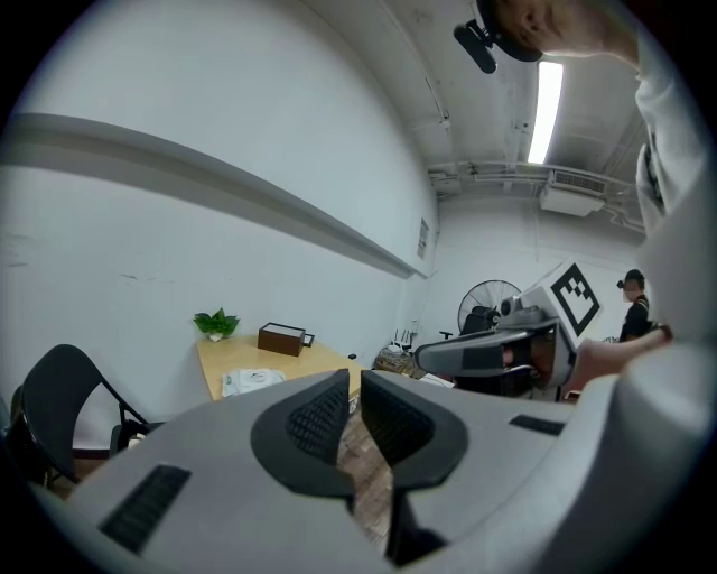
Looking through the camera, the pack at [252, 381] is about 16.9 inches away.
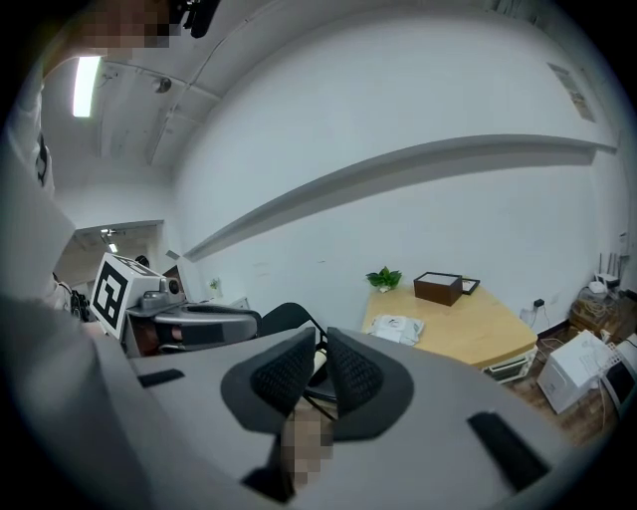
Looking through the camera, the pack at [395, 326] is about 19.3 inches away.
